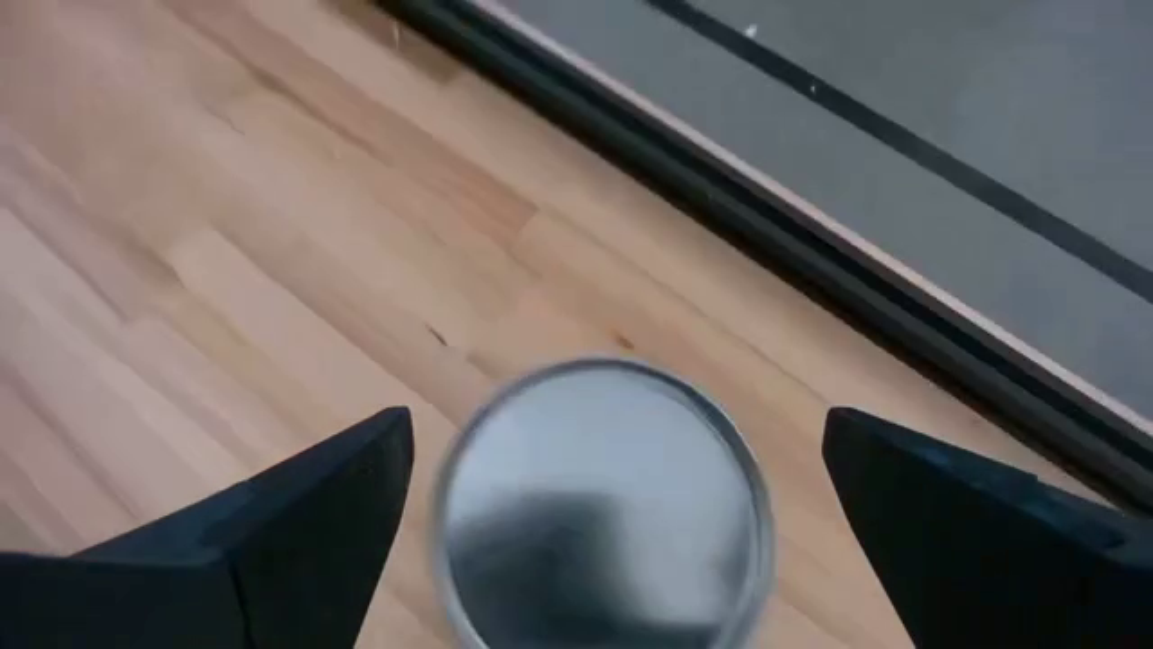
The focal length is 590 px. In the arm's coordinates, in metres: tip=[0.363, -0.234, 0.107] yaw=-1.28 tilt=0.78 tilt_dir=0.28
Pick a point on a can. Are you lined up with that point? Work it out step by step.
Can: pixel (602, 529)
Going straight down, the gripper lands at: (593, 510)
Error right in the image ≈ 0.003 m
Error up in the image ≈ -0.006 m
Image right, in the arm's axes = (cos(yaw), sin(yaw)) = (cos(-1.28), sin(-1.28)) = (0.287, -0.958)
Image up, in the arm's axes = (-sin(yaw), cos(yaw)) = (0.958, 0.287)
Move = error right * image right + error up * image up = 0.003 * (0.287, -0.958) + (-0.006) * (0.958, 0.287) = (-0.005, -0.005) m
Target = tip + move = (0.363, -0.234) + (-0.005, -0.005) = (0.358, -0.239) m
Distance to move = sqrt((-0.005)^2 + (-0.005)^2) = 0.007 m
Lined up (within 0.02 m)? 0.007 < 0.02, so yes
